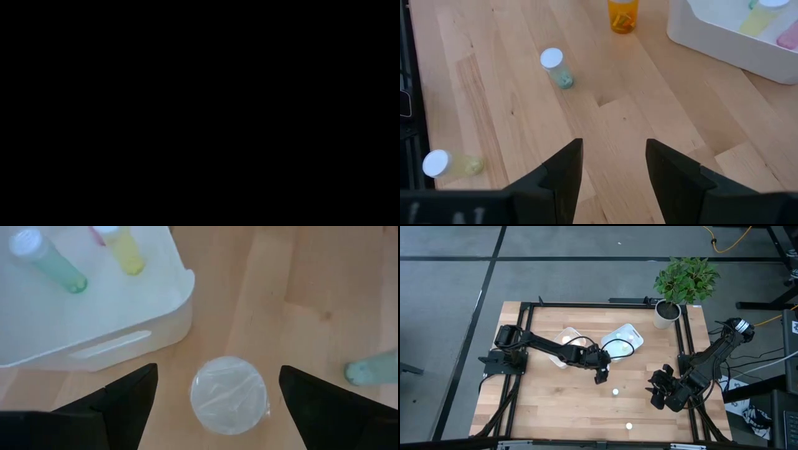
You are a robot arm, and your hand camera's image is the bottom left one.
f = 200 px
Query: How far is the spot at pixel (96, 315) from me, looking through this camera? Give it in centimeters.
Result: 20.5 cm
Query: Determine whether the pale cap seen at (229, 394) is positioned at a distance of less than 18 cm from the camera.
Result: yes
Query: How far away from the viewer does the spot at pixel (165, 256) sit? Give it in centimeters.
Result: 21.9 cm
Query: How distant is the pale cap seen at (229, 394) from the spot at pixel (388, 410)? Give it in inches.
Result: 2.8 in
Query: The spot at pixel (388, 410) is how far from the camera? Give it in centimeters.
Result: 6.1 cm
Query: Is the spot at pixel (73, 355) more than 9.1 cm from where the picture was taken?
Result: yes
